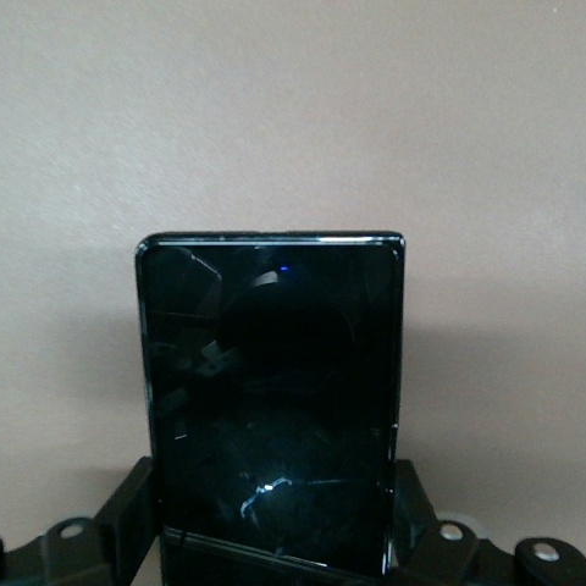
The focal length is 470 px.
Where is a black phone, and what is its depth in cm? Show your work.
Position in the image: (272, 330)
Endpoints: (148, 409), (397, 407)
Apparent size = sqrt((397 - 148)**2 + (409 - 407)**2) = 249 px
Real size ~ 7.0 cm
Distance = focal length * real size / apparent size = 470 * 7.0 / 249 = 13.2 cm
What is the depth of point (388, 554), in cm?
14.0
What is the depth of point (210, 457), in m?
0.13
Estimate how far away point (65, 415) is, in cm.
16.7
